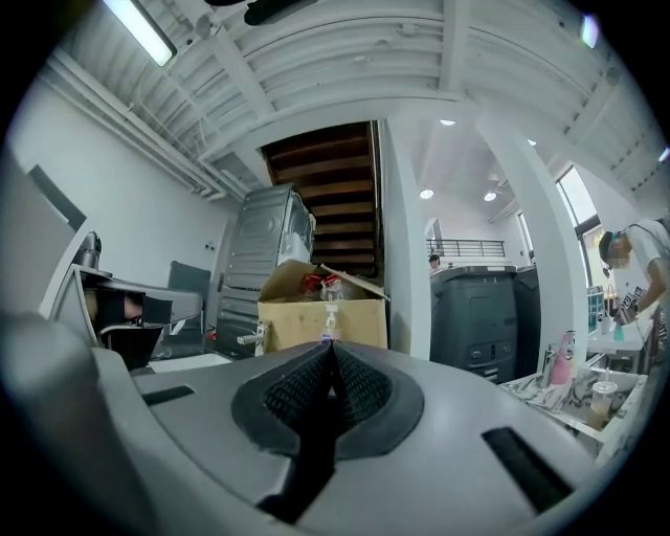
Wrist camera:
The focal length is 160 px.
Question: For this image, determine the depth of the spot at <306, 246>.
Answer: 1.36 m

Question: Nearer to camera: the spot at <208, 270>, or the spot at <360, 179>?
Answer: the spot at <360, 179>

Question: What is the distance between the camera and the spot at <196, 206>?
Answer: 1.94 m

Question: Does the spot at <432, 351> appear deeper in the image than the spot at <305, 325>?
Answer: yes

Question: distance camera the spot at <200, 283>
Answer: 1.92 m

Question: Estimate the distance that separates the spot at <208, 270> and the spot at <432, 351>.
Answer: 2.90 m

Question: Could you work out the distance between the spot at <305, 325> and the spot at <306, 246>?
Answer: 0.89 m

